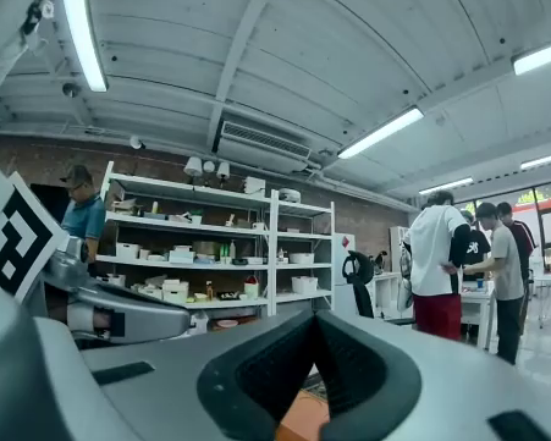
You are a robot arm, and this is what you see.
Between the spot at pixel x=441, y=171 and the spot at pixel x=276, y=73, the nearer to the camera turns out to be the spot at pixel x=276, y=73.
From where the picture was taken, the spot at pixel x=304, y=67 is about 1.5 meters away.
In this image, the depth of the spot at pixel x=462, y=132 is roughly 1.6 meters.
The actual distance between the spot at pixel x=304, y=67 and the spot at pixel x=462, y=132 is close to 2.4 meters.
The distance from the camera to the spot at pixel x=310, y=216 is 3.3 meters.
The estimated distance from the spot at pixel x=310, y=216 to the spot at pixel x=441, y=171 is 2.7 meters.
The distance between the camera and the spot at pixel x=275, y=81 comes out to 1.7 meters.
